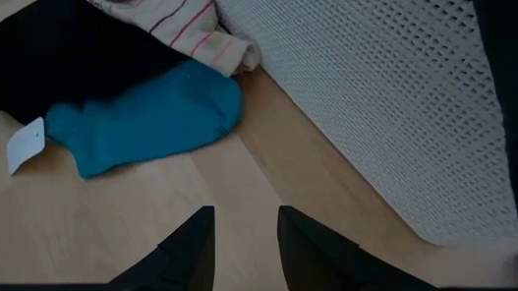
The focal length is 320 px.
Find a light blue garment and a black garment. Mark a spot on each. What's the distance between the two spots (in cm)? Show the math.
Light blue garment: pixel (177, 112), depth ~ 27.5 cm
Black garment: pixel (66, 54), depth ~ 26.9 cm
Gap in the image plane ~ 10.6 cm
Depth gap = 27.5 - 26.9 = 0.6 cm
Distance = sqrt(gap in the image plane**2 + depth gap**2) = sqrt(10.6**2 + 0.6**2) = 10.6 cm
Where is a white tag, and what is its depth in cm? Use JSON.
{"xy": [27, 143], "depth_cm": 27.5}
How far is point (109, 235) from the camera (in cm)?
24.7
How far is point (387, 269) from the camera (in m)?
0.063
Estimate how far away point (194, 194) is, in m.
0.254
